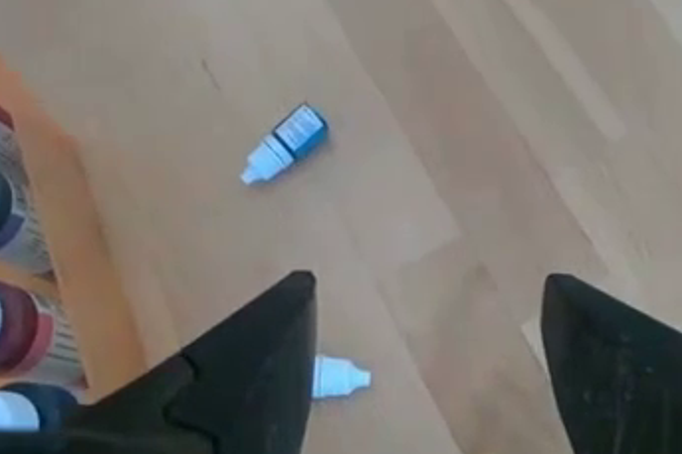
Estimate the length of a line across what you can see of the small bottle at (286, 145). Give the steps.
Physical span ≈ 4.8 cm
Edge pixels: (247, 183), (319, 115)
Span in pixels = sqrt((319 - 247)^2 + (183 - 115)^2) = 99 px
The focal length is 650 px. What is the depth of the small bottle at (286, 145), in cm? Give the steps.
Distance from the camera = focal length * physical span / span in pixels = 650 * 4.8 / 99 = 31.5 cm
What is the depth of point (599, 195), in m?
0.295
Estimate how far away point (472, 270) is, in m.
0.291
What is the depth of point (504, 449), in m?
0.265
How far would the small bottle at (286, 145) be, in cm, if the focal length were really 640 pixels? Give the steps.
Distance from the camera = focal length * physical span / span in pixels = 640 * 4.8 / 99 = 31.0 cm
